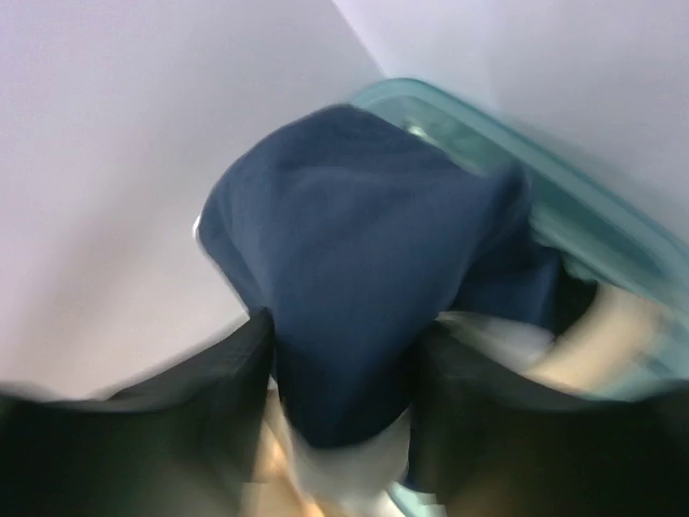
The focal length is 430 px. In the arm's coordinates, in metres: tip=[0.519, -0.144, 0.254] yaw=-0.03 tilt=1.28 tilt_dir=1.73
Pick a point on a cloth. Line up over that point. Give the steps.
Cloth: at (342, 226)
Where the gripper would land: (334, 310)
Error right in the image ≈ 0.016 m
Error up in the image ≈ 0.021 m
Image right, in the arm's axes = (cos(yaw), sin(yaw)) = (cos(-0.03), sin(-0.03)) = (1.000, -0.030)
Image up, in the arm's axes = (-sin(yaw), cos(yaw)) = (0.030, 1.000)
Move = error right * image right + error up * image up = 0.016 * (1.000, -0.030) + 0.021 * (0.030, 1.000) = (0.017, 0.021) m
Target = tip + move = (0.519, -0.144) + (0.017, 0.021) = (0.536, -0.123) m
Distance to move = sqrt(0.017^2 + 0.021^2) = 0.027 m
Already lined up (within 0.02 m)? 0.027 >= 0.02, so no
